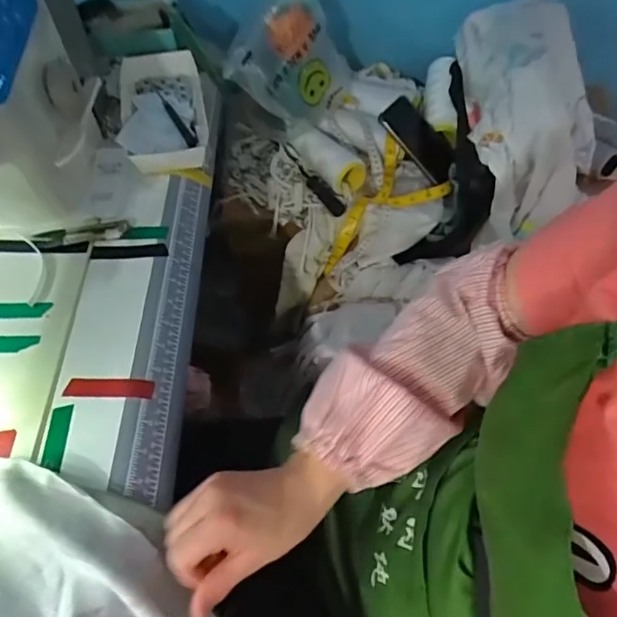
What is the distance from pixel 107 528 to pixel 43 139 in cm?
35.7

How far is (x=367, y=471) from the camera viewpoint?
0.39 m

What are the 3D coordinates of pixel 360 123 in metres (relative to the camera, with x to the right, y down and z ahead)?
(0.088, -0.312, 0.851)

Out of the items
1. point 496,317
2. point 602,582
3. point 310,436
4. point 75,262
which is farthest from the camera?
point 75,262

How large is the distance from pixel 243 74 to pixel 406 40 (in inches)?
15.27

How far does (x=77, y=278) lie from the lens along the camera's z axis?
1.692 feet

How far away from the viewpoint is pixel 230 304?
1.36m

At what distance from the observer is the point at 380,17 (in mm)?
849

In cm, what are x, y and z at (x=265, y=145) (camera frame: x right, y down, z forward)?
(-7.3, -28.0, 86.7)

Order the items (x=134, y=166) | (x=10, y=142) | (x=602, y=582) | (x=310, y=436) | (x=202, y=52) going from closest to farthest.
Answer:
(x=602, y=582) → (x=310, y=436) → (x=10, y=142) → (x=134, y=166) → (x=202, y=52)

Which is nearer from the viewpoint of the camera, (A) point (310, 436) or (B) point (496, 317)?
(B) point (496, 317)

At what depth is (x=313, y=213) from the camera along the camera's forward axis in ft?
2.64

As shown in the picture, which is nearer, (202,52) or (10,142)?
(10,142)

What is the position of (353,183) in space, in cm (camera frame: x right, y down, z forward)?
(7.4, -20.4, 82.8)

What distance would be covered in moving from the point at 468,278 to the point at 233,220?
51.6 cm

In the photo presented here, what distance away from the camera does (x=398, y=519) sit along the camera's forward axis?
0.42 m

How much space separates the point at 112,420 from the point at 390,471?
23.6 cm

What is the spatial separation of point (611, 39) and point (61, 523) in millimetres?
1127

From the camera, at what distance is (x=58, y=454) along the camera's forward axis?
0.42 metres

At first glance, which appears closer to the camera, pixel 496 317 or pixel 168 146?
pixel 496 317

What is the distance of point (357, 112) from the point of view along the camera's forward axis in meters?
0.86

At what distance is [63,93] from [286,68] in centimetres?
34.3

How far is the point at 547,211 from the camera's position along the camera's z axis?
0.80 m
